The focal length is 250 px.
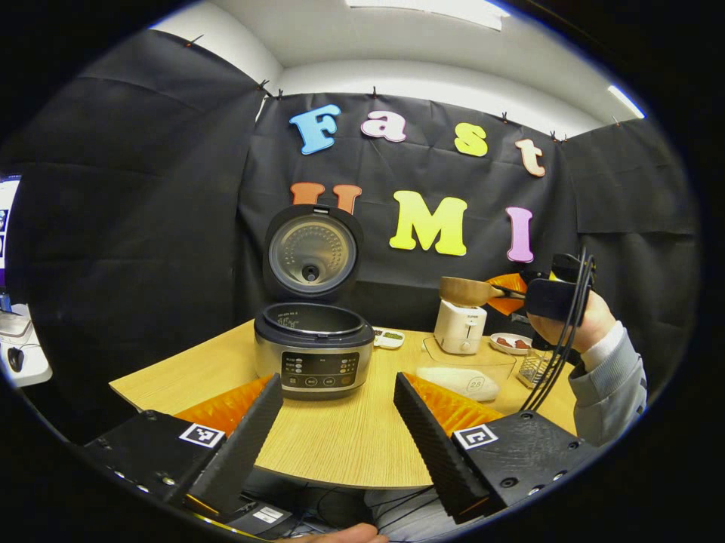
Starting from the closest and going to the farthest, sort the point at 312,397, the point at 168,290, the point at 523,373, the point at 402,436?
1. the point at 402,436
2. the point at 312,397
3. the point at 523,373
4. the point at 168,290

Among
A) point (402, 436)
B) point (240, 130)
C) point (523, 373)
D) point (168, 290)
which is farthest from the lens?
point (240, 130)

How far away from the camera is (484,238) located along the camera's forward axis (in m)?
0.936

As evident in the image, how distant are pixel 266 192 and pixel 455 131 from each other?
961 millimetres

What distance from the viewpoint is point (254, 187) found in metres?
0.925

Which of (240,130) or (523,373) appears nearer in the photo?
(523,373)

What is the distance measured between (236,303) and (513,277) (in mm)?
1029

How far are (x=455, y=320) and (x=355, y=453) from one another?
1.656 ft

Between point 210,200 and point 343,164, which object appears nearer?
point 210,200

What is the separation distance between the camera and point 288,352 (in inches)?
12.64

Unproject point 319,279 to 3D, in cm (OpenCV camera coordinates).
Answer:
(-10.4, 2.2, 57.3)

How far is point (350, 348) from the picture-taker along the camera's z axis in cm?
34.7

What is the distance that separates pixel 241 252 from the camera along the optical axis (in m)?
0.951

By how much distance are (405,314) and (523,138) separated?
1.266m

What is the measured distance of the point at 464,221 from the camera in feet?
3.081

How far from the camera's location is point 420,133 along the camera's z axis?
945 mm

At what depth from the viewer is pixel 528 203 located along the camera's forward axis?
2.955ft

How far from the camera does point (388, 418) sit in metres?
0.327

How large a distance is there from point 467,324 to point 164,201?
3.475ft

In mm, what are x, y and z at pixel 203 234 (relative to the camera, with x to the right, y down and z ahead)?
(-608, -167, 772)

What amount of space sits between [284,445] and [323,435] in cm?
6.1

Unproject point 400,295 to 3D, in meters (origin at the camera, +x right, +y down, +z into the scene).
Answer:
(0.153, 0.108, 0.951)

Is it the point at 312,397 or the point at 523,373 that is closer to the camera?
the point at 312,397
